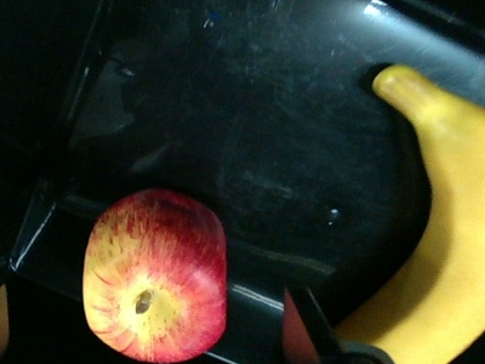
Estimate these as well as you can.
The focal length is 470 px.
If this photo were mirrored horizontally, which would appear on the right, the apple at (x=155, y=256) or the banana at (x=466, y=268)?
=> the apple
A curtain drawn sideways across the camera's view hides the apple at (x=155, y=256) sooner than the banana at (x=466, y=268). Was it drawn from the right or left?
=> left
